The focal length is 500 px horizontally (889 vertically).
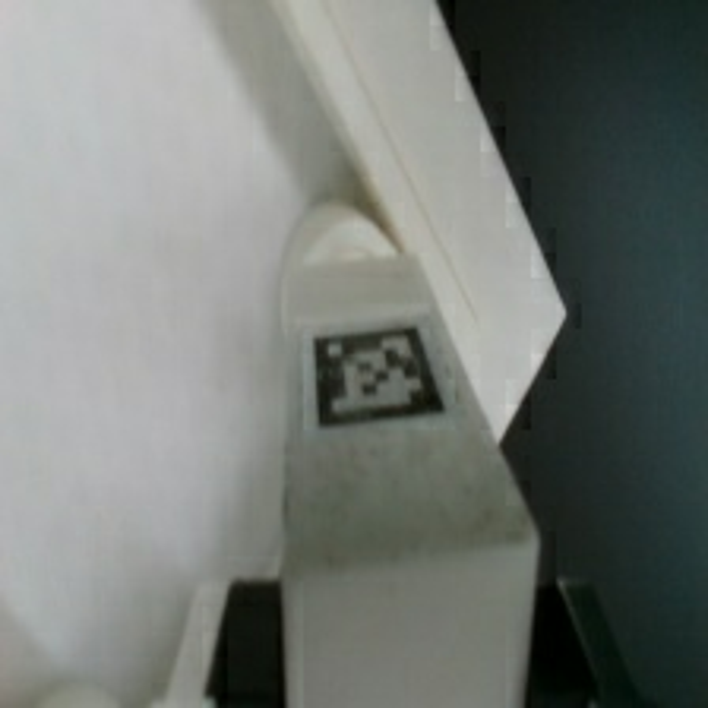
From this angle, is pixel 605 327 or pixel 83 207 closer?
pixel 83 207

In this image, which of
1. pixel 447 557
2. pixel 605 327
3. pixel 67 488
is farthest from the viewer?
pixel 605 327

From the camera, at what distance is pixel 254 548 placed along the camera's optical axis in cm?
15.7

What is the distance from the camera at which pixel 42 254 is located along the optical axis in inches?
5.26

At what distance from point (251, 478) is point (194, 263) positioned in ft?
0.133

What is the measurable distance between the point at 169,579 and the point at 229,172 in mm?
72

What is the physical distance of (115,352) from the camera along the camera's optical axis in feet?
0.463

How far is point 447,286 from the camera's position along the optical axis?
0.438 ft

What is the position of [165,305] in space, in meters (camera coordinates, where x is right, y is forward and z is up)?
(-0.055, 0.142, 0.007)

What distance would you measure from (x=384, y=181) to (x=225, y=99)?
4.7 centimetres

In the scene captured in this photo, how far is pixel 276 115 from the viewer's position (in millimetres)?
142

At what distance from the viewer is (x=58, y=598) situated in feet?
0.485

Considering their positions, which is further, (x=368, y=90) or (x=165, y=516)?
(x=165, y=516)

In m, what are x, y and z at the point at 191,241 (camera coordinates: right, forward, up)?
(-0.047, 0.141, 0.017)

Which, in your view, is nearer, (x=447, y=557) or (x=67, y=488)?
(x=447, y=557)

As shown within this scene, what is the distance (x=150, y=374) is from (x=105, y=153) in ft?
0.118

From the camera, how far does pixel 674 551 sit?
0.671 ft

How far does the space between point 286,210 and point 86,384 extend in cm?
6.2

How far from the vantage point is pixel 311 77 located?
0.135 meters

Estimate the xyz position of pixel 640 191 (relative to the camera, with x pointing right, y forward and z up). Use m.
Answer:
(0.099, 0.176, 0.031)

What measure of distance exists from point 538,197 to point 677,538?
107mm

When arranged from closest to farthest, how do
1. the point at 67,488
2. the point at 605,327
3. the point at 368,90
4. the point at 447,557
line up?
1. the point at 447,557
2. the point at 368,90
3. the point at 67,488
4. the point at 605,327

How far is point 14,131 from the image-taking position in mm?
128
